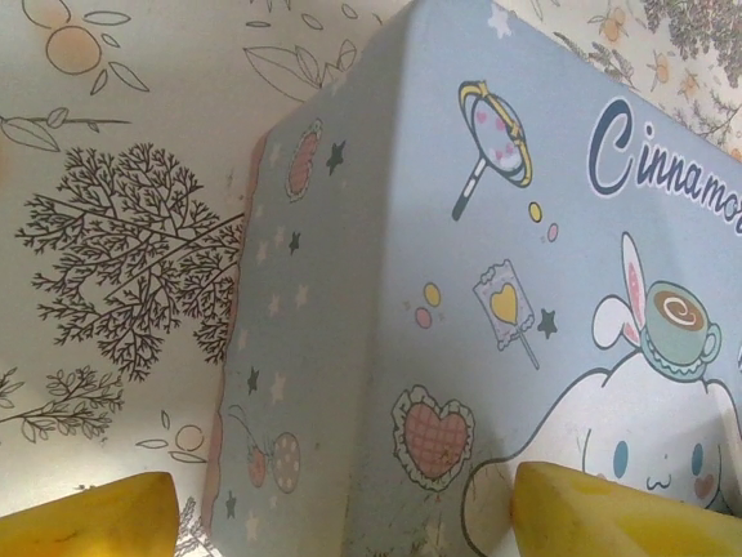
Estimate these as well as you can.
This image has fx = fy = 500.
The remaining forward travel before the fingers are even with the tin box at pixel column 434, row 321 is 1 cm.
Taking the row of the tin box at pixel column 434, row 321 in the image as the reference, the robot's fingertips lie below it.
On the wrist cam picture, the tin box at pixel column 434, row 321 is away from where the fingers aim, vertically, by 3 cm up.
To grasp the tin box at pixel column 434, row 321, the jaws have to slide right.
